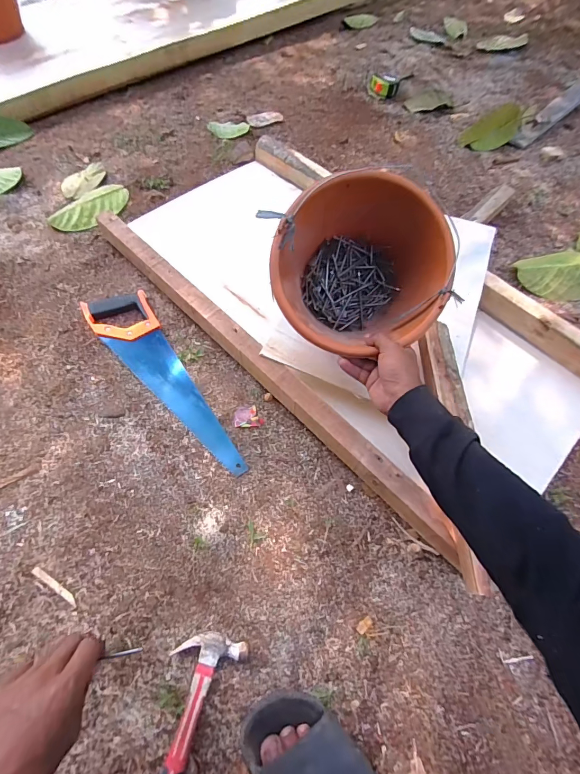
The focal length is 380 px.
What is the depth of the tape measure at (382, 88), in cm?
121.1
